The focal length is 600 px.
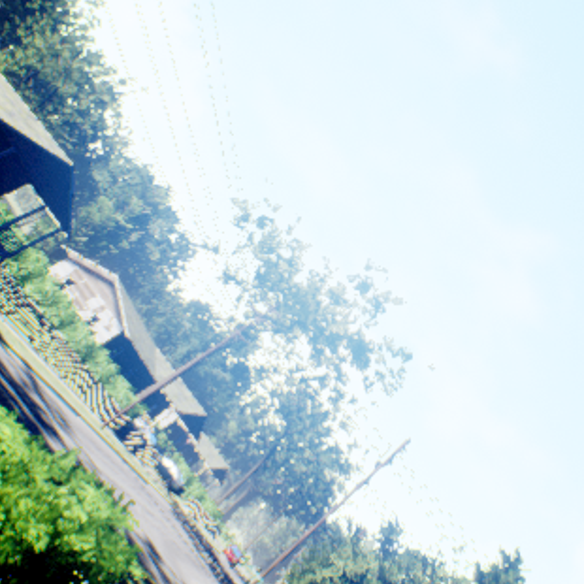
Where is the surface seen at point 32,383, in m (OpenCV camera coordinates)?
(-9.05, 3.10, 24.26)

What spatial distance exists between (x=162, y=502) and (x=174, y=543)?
1100 centimetres

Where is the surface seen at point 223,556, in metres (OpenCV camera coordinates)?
(-6.74, 28.78, 72.47)

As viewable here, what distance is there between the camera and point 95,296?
199ft

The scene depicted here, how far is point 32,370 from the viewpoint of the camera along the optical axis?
26.5 metres

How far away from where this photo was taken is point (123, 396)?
1695 inches

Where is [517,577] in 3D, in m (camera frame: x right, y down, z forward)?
(20.66, 25.57, 54.61)

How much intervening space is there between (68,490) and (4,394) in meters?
12.8

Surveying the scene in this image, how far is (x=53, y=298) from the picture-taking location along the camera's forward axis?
47.3 m

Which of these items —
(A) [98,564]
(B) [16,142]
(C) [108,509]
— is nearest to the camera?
(A) [98,564]

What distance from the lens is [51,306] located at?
154 ft

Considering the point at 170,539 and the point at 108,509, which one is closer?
the point at 108,509

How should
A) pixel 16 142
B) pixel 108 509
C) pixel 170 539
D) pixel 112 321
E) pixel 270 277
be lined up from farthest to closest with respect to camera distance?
1. pixel 112 321
2. pixel 270 277
3. pixel 16 142
4. pixel 170 539
5. pixel 108 509

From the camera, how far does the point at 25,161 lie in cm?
3661

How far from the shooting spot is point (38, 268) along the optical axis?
4841 centimetres

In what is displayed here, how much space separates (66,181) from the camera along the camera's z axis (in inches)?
1553

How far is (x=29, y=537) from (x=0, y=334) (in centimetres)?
2060

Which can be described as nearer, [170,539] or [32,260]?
[170,539]

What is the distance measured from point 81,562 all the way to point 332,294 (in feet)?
129

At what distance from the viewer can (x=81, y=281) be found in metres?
61.5

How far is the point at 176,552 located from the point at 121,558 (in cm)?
2595

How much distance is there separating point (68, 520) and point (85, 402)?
33.3 meters

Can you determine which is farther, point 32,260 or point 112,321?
point 112,321
